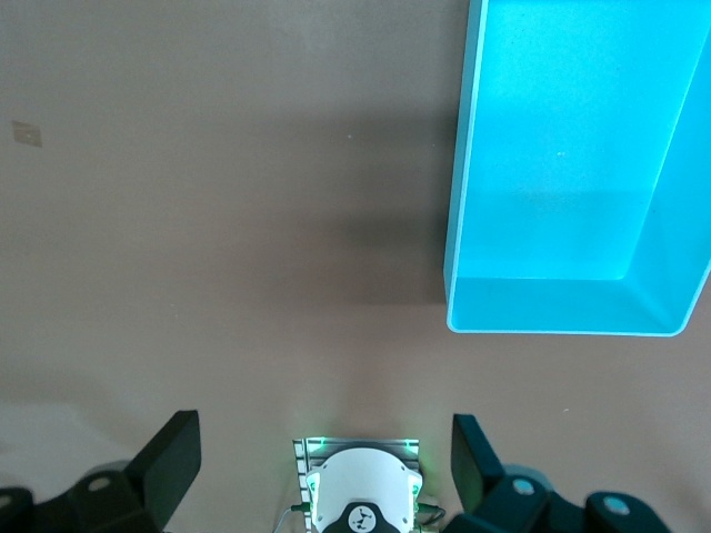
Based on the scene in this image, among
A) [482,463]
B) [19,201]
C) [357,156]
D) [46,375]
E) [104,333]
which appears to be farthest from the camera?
[46,375]

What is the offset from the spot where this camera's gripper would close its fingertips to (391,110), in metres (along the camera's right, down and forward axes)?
(0.045, -0.221, 0.274)

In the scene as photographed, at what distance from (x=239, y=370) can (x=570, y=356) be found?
0.457 meters

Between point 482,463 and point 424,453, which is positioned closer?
point 482,463

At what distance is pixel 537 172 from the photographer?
46.3 centimetres

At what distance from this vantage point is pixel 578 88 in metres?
0.421

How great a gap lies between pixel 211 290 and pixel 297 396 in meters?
0.204

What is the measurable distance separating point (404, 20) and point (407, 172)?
0.477ft

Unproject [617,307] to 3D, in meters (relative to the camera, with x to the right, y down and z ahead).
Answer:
(0.285, 0.043, 0.470)

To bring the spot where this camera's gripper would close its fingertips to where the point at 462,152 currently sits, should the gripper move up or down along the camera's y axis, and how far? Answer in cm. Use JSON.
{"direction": "up", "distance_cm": 16.3}

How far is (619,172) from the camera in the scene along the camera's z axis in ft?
1.505

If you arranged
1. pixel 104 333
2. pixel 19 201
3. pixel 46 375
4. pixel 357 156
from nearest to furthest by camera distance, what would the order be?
1. pixel 357 156
2. pixel 19 201
3. pixel 104 333
4. pixel 46 375

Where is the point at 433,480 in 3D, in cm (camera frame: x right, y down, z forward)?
(12.5, 35.1, 70.8)

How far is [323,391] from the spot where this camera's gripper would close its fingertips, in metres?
0.475

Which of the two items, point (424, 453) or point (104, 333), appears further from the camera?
point (424, 453)

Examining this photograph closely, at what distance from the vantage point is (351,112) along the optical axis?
0.441m

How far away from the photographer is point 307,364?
599mm

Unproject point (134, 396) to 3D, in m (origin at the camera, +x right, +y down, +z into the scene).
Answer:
(-0.336, 0.194, 0.642)

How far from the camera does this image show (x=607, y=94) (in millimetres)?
423

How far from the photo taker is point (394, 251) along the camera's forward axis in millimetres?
513

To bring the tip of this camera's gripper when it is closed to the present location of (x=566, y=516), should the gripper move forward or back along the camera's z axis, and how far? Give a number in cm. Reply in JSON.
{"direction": "back", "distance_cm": 6.3}

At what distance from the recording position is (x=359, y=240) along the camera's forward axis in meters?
0.508

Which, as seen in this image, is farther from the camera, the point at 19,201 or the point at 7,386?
the point at 7,386

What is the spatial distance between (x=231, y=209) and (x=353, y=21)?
0.236 meters

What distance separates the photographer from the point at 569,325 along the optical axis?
44.2 centimetres

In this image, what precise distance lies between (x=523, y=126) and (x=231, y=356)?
467 mm

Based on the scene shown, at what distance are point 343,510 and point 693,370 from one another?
0.515 meters
